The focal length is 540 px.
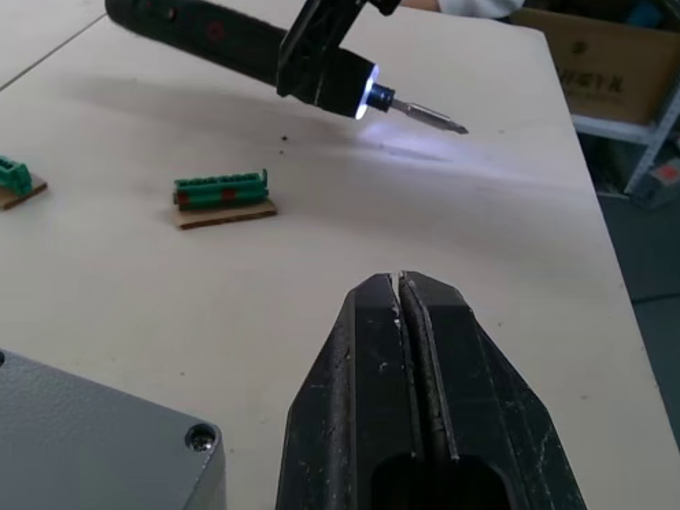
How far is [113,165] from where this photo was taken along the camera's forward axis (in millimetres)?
302

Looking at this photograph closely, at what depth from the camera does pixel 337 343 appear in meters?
0.075

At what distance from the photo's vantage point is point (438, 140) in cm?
36.2

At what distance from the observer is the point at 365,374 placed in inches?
2.64

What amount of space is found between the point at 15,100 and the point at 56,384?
0.878ft

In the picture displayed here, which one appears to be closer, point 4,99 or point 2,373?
point 2,373

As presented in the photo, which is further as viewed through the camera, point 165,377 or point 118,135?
point 118,135

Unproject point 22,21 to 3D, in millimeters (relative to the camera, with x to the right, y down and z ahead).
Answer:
(-253, -186, 426)

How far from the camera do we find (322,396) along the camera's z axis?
6.7 cm

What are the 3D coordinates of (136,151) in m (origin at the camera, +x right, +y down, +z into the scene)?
(-0.118, -0.060, 0.312)

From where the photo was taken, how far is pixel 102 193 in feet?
0.934

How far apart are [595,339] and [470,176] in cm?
12.9

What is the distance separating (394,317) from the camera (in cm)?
7.7

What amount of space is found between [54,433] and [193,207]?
6.15 inches

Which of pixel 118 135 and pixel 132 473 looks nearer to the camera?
pixel 132 473

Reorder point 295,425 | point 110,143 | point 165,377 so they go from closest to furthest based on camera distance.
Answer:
point 295,425 → point 165,377 → point 110,143

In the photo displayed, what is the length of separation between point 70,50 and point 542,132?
35.2cm

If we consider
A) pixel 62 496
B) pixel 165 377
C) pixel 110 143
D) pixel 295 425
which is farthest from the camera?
pixel 110 143

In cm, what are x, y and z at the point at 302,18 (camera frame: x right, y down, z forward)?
(-2.1, -13.0, 29.6)

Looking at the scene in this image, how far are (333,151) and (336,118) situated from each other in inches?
1.58

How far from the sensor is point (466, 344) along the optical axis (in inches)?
2.80

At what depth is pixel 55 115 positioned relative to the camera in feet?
1.085

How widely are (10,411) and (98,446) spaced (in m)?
0.026
